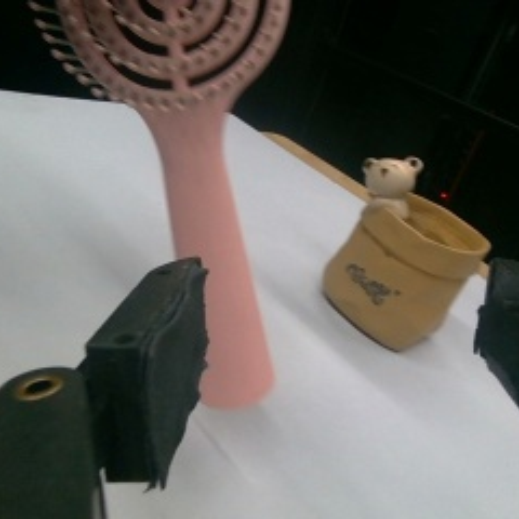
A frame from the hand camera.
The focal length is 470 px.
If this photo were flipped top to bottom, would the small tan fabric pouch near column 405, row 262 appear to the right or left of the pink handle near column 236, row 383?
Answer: right
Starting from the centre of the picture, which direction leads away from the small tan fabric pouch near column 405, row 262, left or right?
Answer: left
